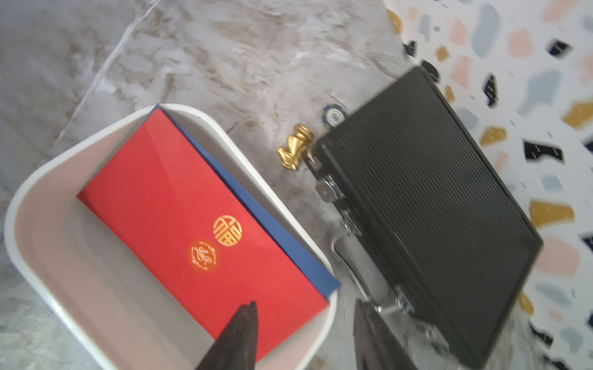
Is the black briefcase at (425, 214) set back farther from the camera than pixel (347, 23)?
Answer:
nope
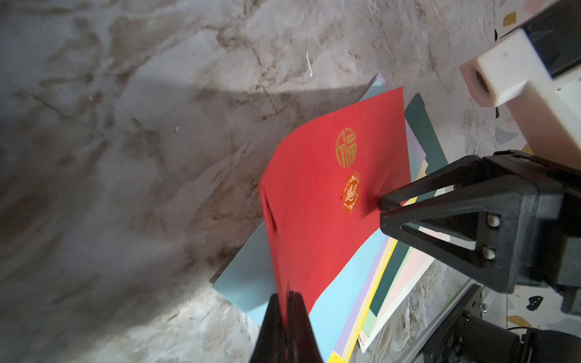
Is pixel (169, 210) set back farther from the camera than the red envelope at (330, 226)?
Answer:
nope
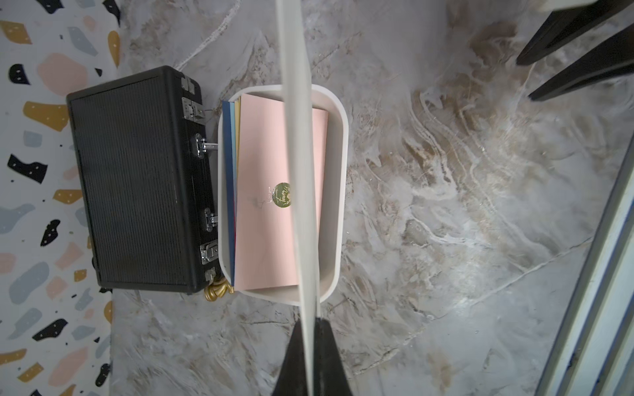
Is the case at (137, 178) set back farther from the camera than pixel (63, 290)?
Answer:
nope
